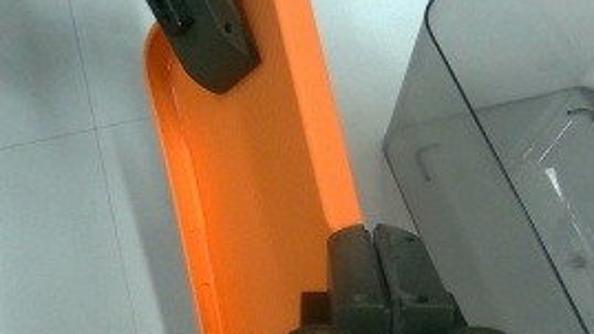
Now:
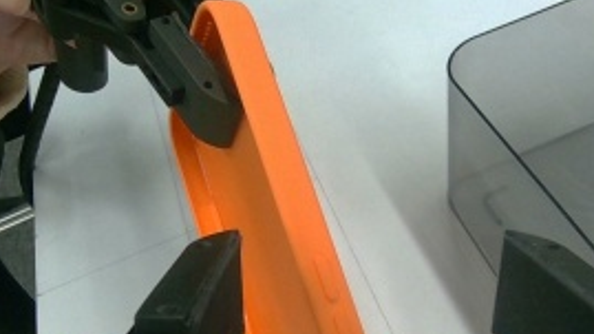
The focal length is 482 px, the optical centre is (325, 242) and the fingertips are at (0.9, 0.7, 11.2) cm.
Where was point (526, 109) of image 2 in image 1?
[475, 70]
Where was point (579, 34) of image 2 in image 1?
[538, 11]
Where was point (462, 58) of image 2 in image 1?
[440, 5]
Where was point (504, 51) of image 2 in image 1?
[474, 9]
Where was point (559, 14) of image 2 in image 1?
out of view
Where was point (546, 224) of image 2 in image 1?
[477, 187]
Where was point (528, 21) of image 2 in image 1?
out of view
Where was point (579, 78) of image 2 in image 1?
[528, 52]
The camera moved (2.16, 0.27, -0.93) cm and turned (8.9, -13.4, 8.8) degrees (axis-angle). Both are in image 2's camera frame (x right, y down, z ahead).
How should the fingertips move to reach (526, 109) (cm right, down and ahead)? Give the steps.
In image 1: (475, 70)
Lens distortion: small
With the camera's turn undone = (475, 70) rotated by (-8.9, 13.4, -8.8) degrees = (574, 108)
Parallax in x = 574 - 526 = 48 px
Pixels from centre = 574 - 325 = 249 px
Depth = (focal length × move right - pixels from centre × move ahead) / parallax = (482 × 2.16 - 249 × (-0.93)) / 48 = (1041.12 - (-231.57)) / 48 = 1272.69 / 48 = 26.5 cm
Right of the camera = (x - centre x) × depth / focal length = (526 - 325) × 26.5 / 482 = 11.1 cm
Down from the camera = (y - centre y) × depth / focal length = (109 - 242) × 26.5 / 482 = -7.3 cm
From the fingertips = (right, down, depth) - fingertips = (11.1, -7.3, 26.5) - (0.9, 0.7, 11.2) = (10.2, -8.0, 15.3) cm
Between the fingers? no
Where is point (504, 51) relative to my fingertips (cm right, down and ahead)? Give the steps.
In image 1: (474, 9)
Lens distortion: small
With the camera's turn undone = (474, 9) rotated by (-8.9, 13.4, -8.8) degrees = (559, 50)
Parallax in x = 559 - 504 = 55 px
Pixels from centre = 559 - 325 = 234 px
Depth = (focal length × move right - pixels from centre × move ahead) / parallax = (482 × 2.16 - 234 × (-0.93)) / 55 = (1041.12 - (-217.62)) / 55 = 1258.74 / 55 = 22.9 cm
Right of the camera = (x - centre x) × depth / focal length = (504 - 325) × 22.9 / 482 = 8.5 cm
Down from the camera = (y - centre y) × depth / focal length = (51 - 242) × 22.9 / 482 = -9.1 cm
From the fingertips = (right, down, depth) - fingertips = (8.5, -9.1, 22.9) - (0.9, 0.7, 11.2) = (7.6, -9.8, 11.7) cm
Between the fingers? no
